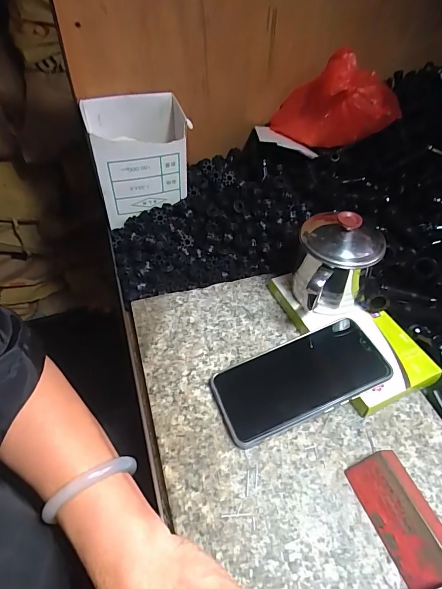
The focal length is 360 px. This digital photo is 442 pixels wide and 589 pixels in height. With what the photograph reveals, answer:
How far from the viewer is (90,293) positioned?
128.2 cm

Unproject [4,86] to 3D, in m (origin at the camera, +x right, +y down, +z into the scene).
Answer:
(-0.453, -0.435, 0.754)

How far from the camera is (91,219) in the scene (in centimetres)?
95.9

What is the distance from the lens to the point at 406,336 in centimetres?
37.3

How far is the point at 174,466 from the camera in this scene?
0.991 feet

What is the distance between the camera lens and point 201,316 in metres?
0.410

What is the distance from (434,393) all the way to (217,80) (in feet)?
1.649

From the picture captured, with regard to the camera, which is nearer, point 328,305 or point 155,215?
point 328,305

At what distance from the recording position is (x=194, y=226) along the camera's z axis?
0.500 metres

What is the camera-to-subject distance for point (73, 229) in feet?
3.271

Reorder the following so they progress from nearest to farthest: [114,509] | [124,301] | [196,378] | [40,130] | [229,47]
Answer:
[114,509]
[196,378]
[124,301]
[229,47]
[40,130]

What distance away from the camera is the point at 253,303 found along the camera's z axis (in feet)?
1.397

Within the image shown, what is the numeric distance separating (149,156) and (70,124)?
0.403 meters

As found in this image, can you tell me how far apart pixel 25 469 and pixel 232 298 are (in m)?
0.260

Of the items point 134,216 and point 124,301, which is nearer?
point 124,301

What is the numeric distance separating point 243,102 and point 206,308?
0.366 meters

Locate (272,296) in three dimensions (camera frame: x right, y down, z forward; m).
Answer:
(0.062, 0.002, 0.434)

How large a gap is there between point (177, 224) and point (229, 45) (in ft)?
0.814

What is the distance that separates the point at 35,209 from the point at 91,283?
35.9 cm

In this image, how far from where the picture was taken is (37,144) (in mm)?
814

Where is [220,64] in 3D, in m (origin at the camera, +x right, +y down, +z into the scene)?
(-0.001, -0.326, 0.512)

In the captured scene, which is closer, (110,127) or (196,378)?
(196,378)

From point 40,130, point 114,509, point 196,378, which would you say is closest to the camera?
point 114,509
